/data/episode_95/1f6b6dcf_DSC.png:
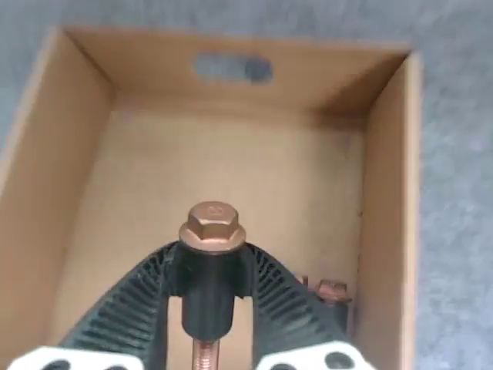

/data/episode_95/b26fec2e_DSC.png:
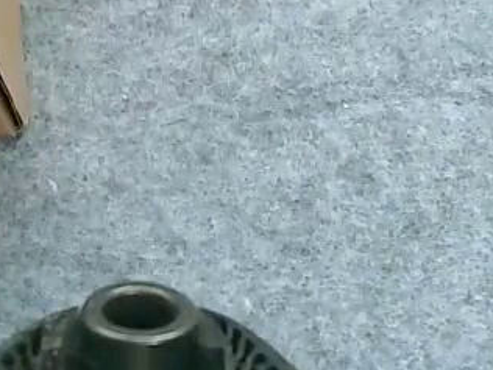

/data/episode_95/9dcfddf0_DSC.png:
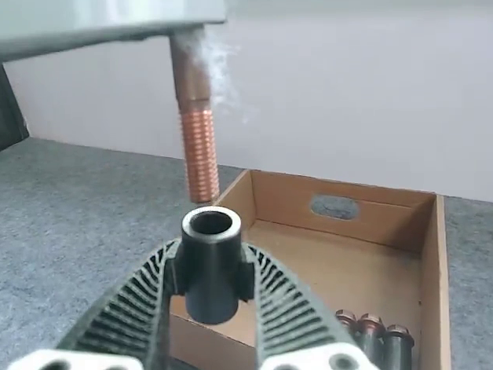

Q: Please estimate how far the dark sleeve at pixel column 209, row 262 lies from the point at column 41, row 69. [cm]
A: ~66.2 cm
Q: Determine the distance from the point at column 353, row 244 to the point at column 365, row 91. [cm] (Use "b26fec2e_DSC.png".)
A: ~4.9 cm
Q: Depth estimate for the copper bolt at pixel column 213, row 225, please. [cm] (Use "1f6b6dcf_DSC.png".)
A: ~10.7 cm
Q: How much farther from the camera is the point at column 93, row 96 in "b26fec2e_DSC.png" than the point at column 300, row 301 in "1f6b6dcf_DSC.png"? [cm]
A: 11.7 cm
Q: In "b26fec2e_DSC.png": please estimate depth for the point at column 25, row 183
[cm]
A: ~20.2 cm
